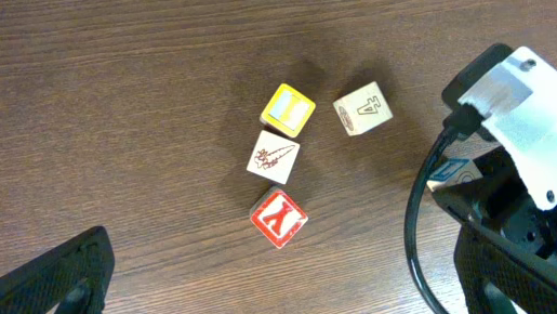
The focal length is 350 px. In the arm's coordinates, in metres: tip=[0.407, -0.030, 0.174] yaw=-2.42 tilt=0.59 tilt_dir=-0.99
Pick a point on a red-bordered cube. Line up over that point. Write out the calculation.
Red-bordered cube: at (279, 218)
Spot straight below the gripper: (264, 194)
Error right in the picture ≈ 0.010 m
Error up in the picture ≈ -0.016 m
Picture right, in the arm's axes = (cos(yaw), sin(yaw)) = (cos(-2.42), sin(-2.42)) = (-0.751, -0.661)
Picture up, in the arm's axes = (-sin(yaw), cos(yaw)) = (0.661, -0.751)
Move = error right * picture right + error up * picture up = 0.010 * (-0.751, -0.661) + (-0.016) * (0.661, -0.751) = (-0.018, 0.005) m
Goal = tip + move = (0.407, -0.030) + (-0.018, 0.005) = (0.389, -0.025) m
Distance to move = sqrt((-0.018)^2 + 0.005^2) = 0.019 m
Lined up to begin with (within 0.02 m)? 0.019 < 0.02, so yes
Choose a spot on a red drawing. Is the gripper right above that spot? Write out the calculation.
Red drawing: at (265, 162)
Spot straight below the gripper: (264, 194)
Error right in the picture ≈ 0.000 m
Error up in the picture ≈ 0.023 m
Picture right, in the arm's axes = (cos(yaw), sin(yaw)) = (cos(-2.42), sin(-2.42)) = (-0.751, -0.661)
Picture up, in the arm's axes = (-sin(yaw), cos(yaw)) = (0.661, -0.751)
Move = error right * picture right + error up * picture up = 0.000 * (-0.751, -0.661) + 0.023 * (0.661, -0.751) = (0.015, -0.017) m
Goal = tip + move = (0.407, -0.030) + (0.015, -0.017) = (0.422, -0.047) m
Distance to move = sqrt(0.015^2 + (-0.017)^2) = 0.023 m
Lined up (within 0.02 m)? 0.023 >= 0.02, so no
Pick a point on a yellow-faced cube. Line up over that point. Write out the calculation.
Yellow-faced cube: at (289, 109)
Spot straight below the gripper: (264, 194)
Error right in the picture ≈ 0.016 m
Error up in the picture ≈ 0.061 m
Picture right, in the arm's axes = (cos(yaw), sin(yaw)) = (cos(-2.42), sin(-2.42)) = (-0.751, -0.661)
Picture up, in the arm's axes = (-sin(yaw), cos(yaw)) = (0.661, -0.751)
Move = error right * picture right + error up * picture up = 0.016 * (-0.751, -0.661) + 0.061 * (0.661, -0.751) = (0.028, -0.056) m
Goal = tip + move = (0.407, -0.030) + (0.028, -0.056) = (0.435, -0.086) m
Distance to move = sqrt(0.028^2 + (-0.056)^2) = 0.063 m
Lined up to begin with (within 0.02 m)? 0.063 >= 0.02, so no
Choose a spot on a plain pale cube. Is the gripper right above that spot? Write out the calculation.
Plain pale cube: at (363, 112)
Spot straight below the gripper: (264, 194)
Error right in the picture ≈ 0.072 m
Error up in the picture ≈ 0.061 m
Picture right, in the arm's axes = (cos(yaw), sin(yaw)) = (cos(-2.42), sin(-2.42)) = (-0.751, -0.661)
Picture up, in the arm's axes = (-sin(yaw), cos(yaw)) = (0.661, -0.751)
Move = error right * picture right + error up * picture up = 0.072 * (-0.751, -0.661) + 0.061 * (0.661, -0.751) = (-0.014, -0.093) m
Goal = tip + move = (0.407, -0.030) + (-0.014, -0.093) = (0.393, -0.123) m
Distance to move = sqrt((-0.014)^2 + (-0.093)^2) = 0.094 m
Lined up (within 0.02 m)? 0.094 >= 0.02, so no
